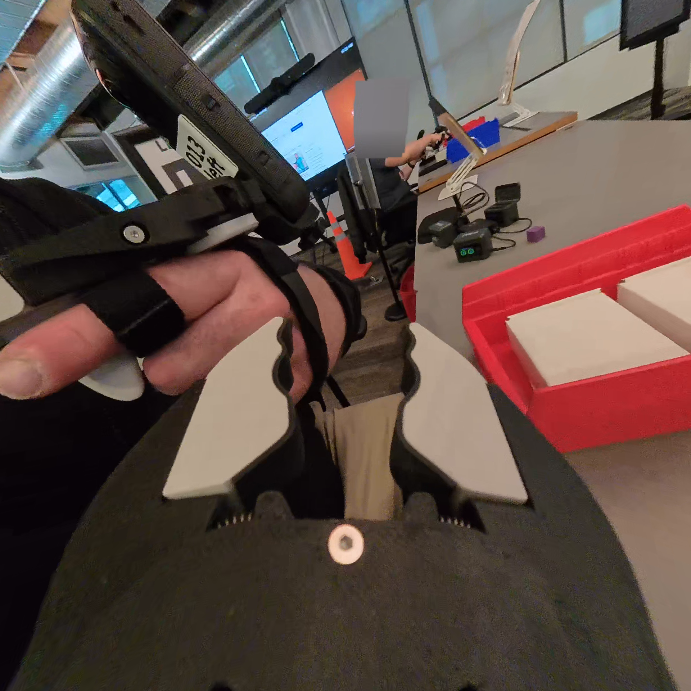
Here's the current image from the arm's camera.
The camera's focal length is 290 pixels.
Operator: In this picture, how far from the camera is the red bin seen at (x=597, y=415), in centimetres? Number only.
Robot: 23.5
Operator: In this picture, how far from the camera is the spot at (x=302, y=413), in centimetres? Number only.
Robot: 40.1
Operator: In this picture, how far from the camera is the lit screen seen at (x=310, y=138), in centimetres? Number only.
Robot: 325.1
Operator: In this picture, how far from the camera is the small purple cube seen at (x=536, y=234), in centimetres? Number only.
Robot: 62.7
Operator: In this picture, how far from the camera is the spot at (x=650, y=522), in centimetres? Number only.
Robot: 21.3
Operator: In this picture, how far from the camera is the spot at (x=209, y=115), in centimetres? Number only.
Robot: 13.2
